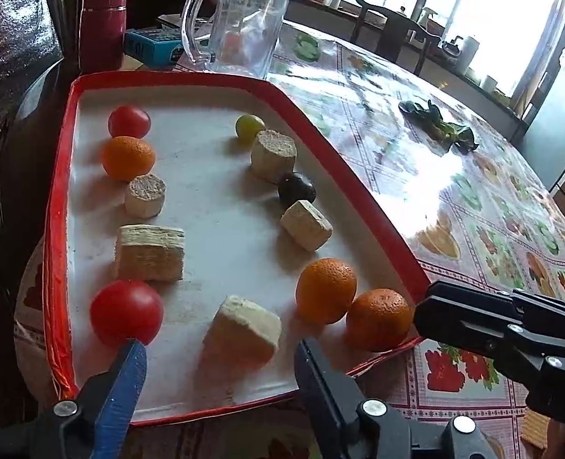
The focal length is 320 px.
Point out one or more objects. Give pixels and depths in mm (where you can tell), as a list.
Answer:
- blue box [152,45]: 343 mm
- maroon flask [102,30]: 338 mm
- clear glass mug [241,24]

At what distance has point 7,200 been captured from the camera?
0.187 m

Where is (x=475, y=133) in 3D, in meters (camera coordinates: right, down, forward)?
(0.439, -0.219, 0.608)

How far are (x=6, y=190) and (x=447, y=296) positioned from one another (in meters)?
0.325

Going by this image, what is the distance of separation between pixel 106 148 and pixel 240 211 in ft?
0.325

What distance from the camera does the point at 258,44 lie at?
0.333 meters

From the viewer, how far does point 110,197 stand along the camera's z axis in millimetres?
187

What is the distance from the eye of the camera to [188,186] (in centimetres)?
21.6

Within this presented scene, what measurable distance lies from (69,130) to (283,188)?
0.163 metres

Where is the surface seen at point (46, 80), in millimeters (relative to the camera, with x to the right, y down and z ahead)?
(-329, -234, 345)

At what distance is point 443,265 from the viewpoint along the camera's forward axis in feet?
0.865

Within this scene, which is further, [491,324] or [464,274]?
[464,274]

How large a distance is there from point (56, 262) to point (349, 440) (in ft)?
0.449

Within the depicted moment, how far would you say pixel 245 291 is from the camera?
0.569 feet

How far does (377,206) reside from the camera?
22.6 centimetres

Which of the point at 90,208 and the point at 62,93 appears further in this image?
the point at 62,93

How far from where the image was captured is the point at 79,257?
0.492ft

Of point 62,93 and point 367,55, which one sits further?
point 367,55
